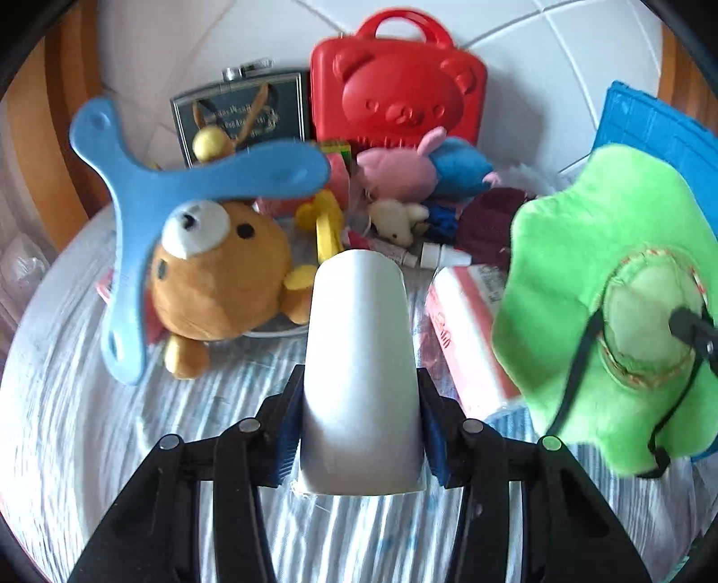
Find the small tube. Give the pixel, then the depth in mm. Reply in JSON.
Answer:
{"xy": [442, 257], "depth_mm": 258}

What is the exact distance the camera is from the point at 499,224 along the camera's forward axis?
0.776ft

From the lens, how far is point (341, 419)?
0.274 feet

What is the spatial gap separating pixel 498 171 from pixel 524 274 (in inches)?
17.39

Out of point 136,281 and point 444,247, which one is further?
point 444,247

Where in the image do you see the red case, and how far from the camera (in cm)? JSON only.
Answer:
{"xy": [397, 94], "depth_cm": 32.2}

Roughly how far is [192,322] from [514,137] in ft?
2.32

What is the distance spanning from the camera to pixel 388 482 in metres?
0.07

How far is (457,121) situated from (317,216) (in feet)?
1.00

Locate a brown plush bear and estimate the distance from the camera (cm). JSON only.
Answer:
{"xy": [216, 278], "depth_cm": 15.7}

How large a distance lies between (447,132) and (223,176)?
0.37 metres

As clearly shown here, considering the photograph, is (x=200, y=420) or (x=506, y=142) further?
(x=506, y=142)

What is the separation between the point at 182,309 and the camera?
0.16 metres

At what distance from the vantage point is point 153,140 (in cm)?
46.0

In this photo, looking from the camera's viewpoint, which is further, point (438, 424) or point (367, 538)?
point (367, 538)

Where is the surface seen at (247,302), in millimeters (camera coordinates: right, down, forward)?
(-73, -1, 173)

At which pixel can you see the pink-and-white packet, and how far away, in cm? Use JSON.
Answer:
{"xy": [467, 328], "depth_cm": 17.7}

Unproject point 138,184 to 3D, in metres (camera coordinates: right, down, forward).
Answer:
(-0.165, -0.089, 0.144)

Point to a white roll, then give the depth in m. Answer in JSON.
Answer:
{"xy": [361, 381], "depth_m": 0.091}

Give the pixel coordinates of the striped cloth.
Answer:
(135,440)

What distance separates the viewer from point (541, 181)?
429 mm

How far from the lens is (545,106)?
0.41 metres

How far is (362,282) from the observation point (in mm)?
115
